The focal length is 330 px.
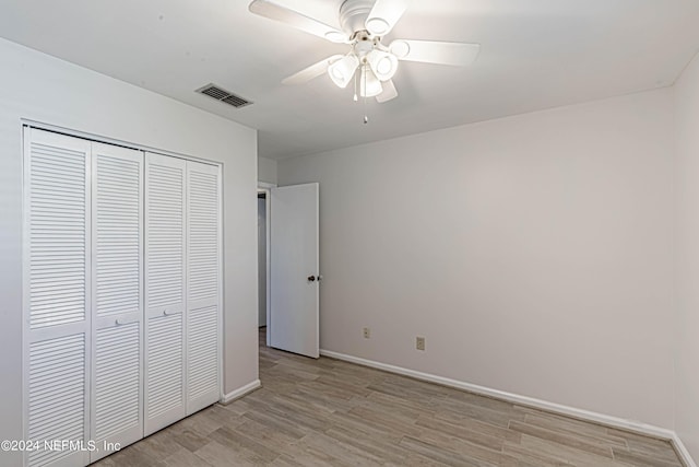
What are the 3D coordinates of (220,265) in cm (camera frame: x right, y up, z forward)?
(-110, -27, 284)

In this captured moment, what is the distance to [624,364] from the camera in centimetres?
245

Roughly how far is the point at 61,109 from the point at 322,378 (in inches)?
116

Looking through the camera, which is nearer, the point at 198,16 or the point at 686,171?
the point at 198,16

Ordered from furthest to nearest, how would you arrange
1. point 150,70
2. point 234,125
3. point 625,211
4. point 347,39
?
point 234,125 → point 625,211 → point 150,70 → point 347,39

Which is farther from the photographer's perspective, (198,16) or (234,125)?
(234,125)

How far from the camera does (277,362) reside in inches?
150

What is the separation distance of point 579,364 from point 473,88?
7.40ft

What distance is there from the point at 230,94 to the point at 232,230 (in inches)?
44.0

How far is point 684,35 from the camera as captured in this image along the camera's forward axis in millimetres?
1723

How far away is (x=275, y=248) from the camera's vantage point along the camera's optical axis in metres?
4.28

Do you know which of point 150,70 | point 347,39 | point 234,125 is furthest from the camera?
point 234,125

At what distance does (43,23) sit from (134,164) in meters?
0.88

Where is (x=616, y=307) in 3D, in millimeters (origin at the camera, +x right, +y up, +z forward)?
(1985, -552, 2475)

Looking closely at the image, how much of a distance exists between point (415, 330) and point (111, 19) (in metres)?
3.23

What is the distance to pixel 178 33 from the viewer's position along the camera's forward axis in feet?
5.53

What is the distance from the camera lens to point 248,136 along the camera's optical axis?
307 cm

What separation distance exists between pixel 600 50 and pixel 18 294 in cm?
343

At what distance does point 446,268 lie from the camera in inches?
126

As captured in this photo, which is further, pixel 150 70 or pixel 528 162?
pixel 528 162

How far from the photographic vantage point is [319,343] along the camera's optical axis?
4012mm

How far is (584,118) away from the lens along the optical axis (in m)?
2.57

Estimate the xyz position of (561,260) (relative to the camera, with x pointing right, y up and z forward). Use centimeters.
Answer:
(170, -22, 267)
